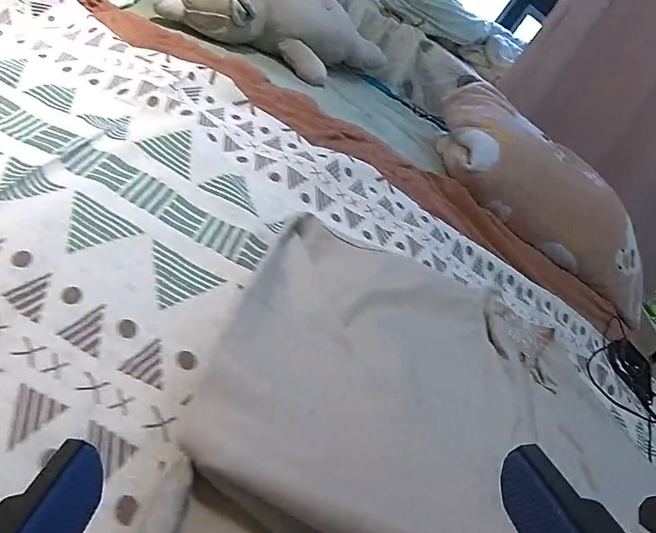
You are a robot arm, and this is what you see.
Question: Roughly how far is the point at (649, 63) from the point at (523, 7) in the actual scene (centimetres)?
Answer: 89.3 cm

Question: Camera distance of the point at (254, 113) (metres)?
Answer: 0.679 m

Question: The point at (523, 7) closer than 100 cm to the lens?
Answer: no

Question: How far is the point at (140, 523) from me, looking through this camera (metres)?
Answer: 0.204 m

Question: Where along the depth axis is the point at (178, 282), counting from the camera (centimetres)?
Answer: 36.2 cm

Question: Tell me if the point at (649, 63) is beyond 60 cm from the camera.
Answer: yes

